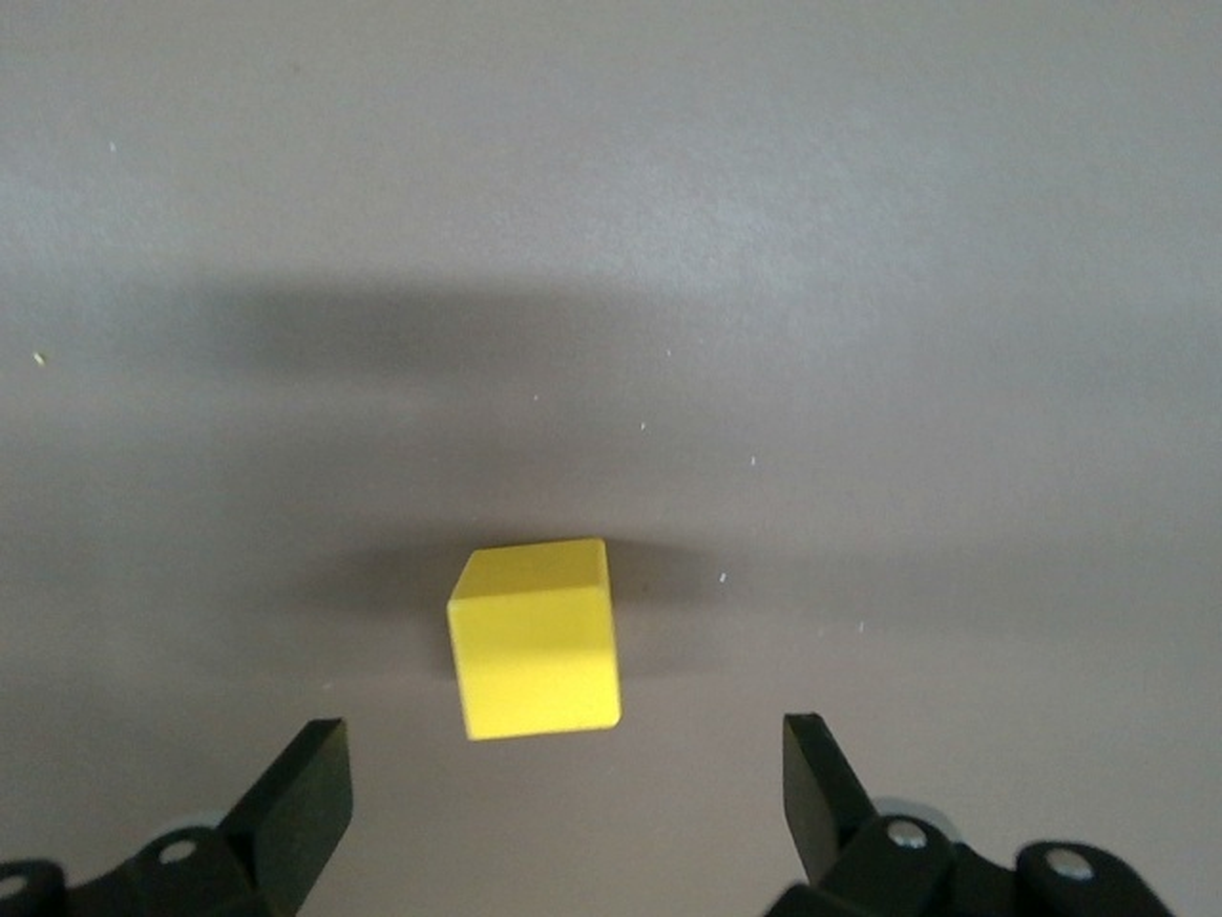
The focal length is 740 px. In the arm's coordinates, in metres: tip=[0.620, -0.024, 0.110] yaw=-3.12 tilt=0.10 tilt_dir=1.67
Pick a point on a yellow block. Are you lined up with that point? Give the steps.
Yellow block: pixel (531, 631)
Spot straight below the gripper: (576, 614)
Error right in the image ≈ -0.013 m
Error up in the image ≈ -0.005 m
Image right, in the arm's axes = (cos(yaw), sin(yaw)) = (cos(-3.12), sin(-3.12)) = (-1.000, -0.022)
Image up, in the arm's axes = (-sin(yaw), cos(yaw)) = (0.022, -1.000)
Move = error right × image right + error up × image up = -0.013 × (-1.000, -0.022) + (-0.005) × (0.022, -1.000) = (0.013, 0.005) m
New position = tip + move = (0.620, -0.024) + (0.013, 0.005) = (0.633, -0.019) m
Distance to move = √(0.013² + 0.005²) = 0.014 m
Lined up (within 0.02 m)? 0.014 < 0.02, so yes
